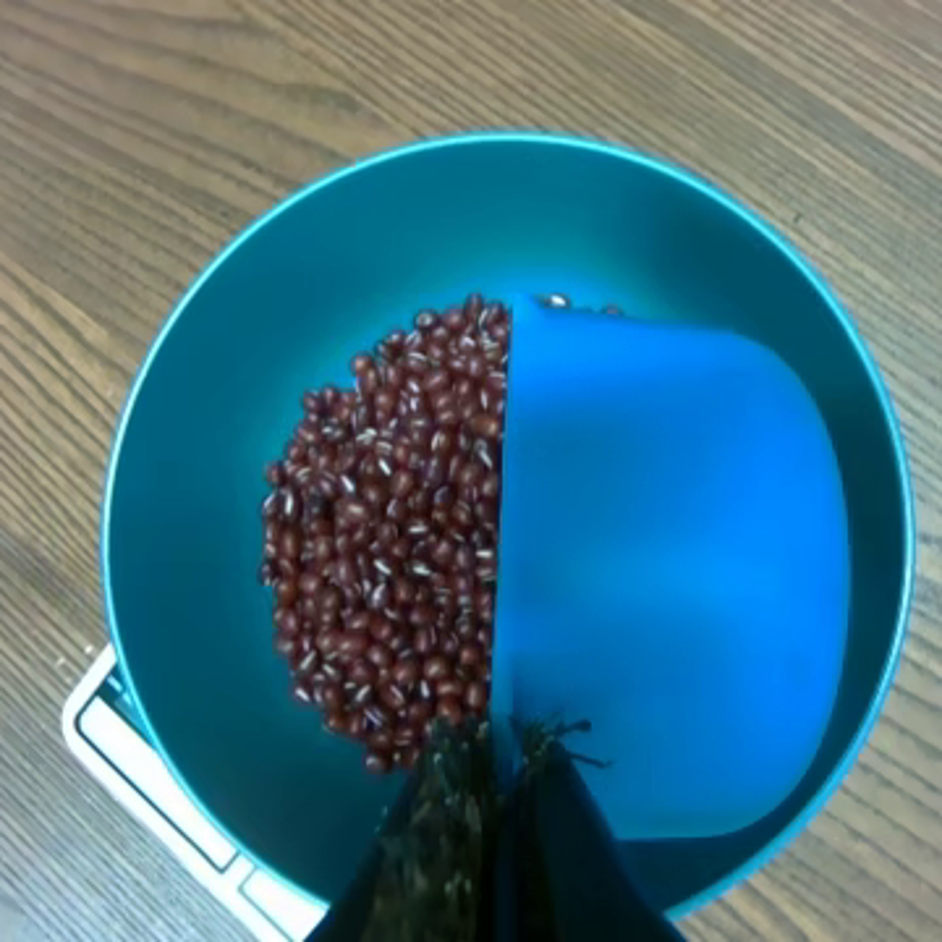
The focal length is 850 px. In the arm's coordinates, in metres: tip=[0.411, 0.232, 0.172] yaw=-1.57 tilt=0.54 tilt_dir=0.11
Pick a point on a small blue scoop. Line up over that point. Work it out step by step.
Small blue scoop: at (671, 616)
Going straight down, the gripper lands at: (553, 633)
Gap right in the picture ~ 0.018 m
Gap up in the picture ~ 0.018 m
Picture right, in the arm's axes = (cos(yaw), sin(yaw)) = (cos(-1.57), sin(-1.57)) = (0.001, -1.000)
Picture up, in the arm's axes = (-sin(yaw), cos(yaw)) = (1.000, 0.001)
Move = gap right * picture right + gap up * picture up = 0.018 * (0.001, -1.000) + 0.018 * (1.000, 0.001) = (0.018, -0.018) m
Target = tip + move = (0.411, 0.232) + (0.018, -0.018) = (0.429, 0.214) m
Length of the move = sqrt(0.018**2 + (-0.018)**2) = 0.025 m
Lined up to begin with (within 0.02 m)? 0.025 >= 0.02, so no
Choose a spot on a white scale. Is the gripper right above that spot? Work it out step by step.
White scale: at (113, 749)
Going straight down, the gripper lands at: (553, 633)
Gap right in the picture ~ -0.137 m
Gap up in the picture ~ -0.038 m
Picture right, in the arm's axes = (cos(yaw), sin(yaw)) = (cos(-1.57), sin(-1.57)) = (0.001, -1.000)
Picture up, in the arm's axes = (-sin(yaw), cos(yaw)) = (1.000, 0.001)
Move = gap right * picture right + gap up * picture up = -0.137 * (0.001, -1.000) + (-0.038) * (1.000, 0.001) = (-0.038, 0.137) m
Target = tip + move = (0.411, 0.232) + (-0.038, 0.137) = (0.373, 0.369) m
Length of the move = sqrt((-0.038)**2 + 0.137**2) = 0.142 m
Lined up (within 0.02 m)? 0.142 >= 0.02, so no
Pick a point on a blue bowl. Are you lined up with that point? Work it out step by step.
Blue bowl: at (498, 213)
Going straight down, the gripper lands at: (553, 633)
Gap right in the picture ~ -0.012 m
Gap up in the picture ~ 0.107 m
Picture right, in the arm's axes = (cos(yaw), sin(yaw)) = (cos(-1.57), sin(-1.57)) = (0.001, -1.000)
Picture up, in the arm's axes = (-sin(yaw), cos(yaw)) = (1.000, 0.001)
Move = gap right * picture right + gap up * picture up = -0.012 * (0.001, -1.000) + 0.107 * (1.000, 0.001) = (0.107, 0.012) m
Target = tip + move = (0.411, 0.232) + (0.107, 0.012) = (0.518, 0.244) m
Length of the move = sqrt(0.107**2 + 0.012**2) = 0.108 m
Lined up (within 0.02 m)? 0.108 >= 0.02, so no
